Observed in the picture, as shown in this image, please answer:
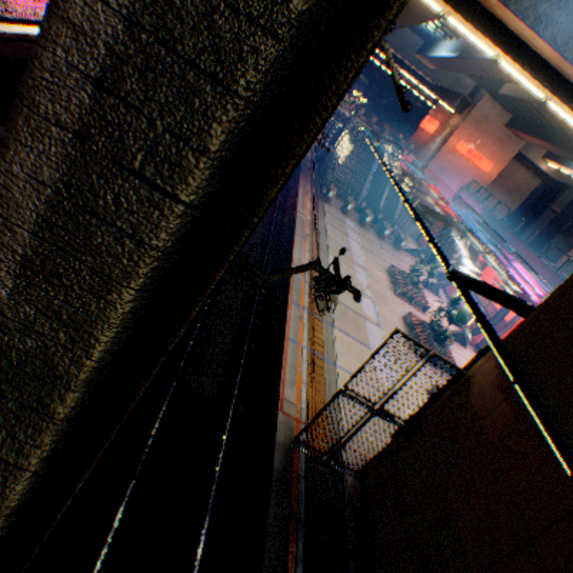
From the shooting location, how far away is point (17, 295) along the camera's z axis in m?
3.51

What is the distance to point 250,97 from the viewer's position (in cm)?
280

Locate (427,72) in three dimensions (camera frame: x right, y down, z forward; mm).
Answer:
(13387, -20243, 43150)

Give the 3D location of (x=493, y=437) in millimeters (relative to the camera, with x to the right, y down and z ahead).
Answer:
(4790, 3503, 10517)

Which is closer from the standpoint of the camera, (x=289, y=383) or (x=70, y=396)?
(x=70, y=396)

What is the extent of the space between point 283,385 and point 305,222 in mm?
17978

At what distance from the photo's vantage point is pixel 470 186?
47427 mm

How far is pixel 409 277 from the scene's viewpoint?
3212 cm

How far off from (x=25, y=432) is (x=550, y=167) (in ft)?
175

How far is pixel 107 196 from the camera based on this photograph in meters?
3.11

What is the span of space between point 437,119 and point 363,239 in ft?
76.8

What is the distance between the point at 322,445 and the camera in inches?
570

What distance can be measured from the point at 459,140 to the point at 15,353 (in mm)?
48307

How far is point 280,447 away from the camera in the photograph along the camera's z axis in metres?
13.3

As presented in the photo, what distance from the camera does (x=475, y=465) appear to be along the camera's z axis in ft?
34.7

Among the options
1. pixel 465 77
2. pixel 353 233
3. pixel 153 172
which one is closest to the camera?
pixel 153 172

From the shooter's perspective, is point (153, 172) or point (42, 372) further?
point (42, 372)

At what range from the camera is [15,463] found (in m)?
4.36

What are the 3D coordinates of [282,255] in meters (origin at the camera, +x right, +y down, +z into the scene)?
(-0.25, -1.87, 27.43)

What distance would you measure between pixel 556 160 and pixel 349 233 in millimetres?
23359

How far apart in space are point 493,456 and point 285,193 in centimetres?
3169

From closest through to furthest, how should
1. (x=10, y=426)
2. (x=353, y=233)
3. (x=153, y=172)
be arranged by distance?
1. (x=153, y=172)
2. (x=10, y=426)
3. (x=353, y=233)

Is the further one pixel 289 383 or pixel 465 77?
pixel 465 77
